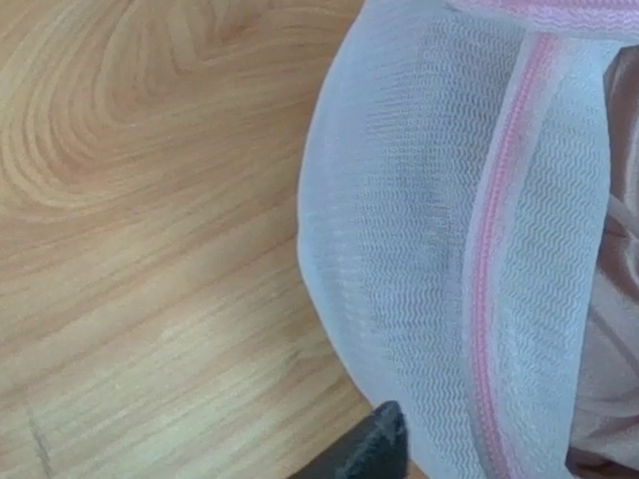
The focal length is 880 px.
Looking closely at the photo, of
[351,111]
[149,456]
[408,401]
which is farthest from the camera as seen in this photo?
[149,456]

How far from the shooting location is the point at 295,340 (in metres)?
0.243

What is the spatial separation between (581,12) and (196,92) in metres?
0.132

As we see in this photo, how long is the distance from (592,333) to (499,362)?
0.090m

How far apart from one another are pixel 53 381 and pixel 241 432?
0.156ft

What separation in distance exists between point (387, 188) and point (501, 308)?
0.152 ft

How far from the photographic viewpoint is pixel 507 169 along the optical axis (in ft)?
0.473

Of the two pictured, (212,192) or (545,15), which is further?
(212,192)

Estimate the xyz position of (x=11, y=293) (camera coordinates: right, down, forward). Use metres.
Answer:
(-0.074, 0.014, 0.243)

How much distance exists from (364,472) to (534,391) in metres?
0.041

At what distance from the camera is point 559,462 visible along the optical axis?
0.440 ft

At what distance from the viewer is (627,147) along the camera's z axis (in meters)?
0.219

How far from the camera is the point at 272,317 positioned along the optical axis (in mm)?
244

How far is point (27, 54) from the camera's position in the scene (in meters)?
0.249

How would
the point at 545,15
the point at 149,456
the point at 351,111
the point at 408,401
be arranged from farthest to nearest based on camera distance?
the point at 149,456, the point at 351,111, the point at 408,401, the point at 545,15

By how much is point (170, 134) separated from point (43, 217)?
0.038 meters

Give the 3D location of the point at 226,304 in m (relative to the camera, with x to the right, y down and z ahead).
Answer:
(-0.023, 0.017, 0.244)

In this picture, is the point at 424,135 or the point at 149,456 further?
the point at 149,456

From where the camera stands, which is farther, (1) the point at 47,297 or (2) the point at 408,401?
(1) the point at 47,297

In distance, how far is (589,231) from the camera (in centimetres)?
15.1

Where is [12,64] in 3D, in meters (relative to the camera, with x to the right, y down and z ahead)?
(-0.073, -0.043, 0.249)

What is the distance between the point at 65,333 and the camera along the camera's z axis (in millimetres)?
243

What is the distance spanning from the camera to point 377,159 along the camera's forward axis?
0.181 metres
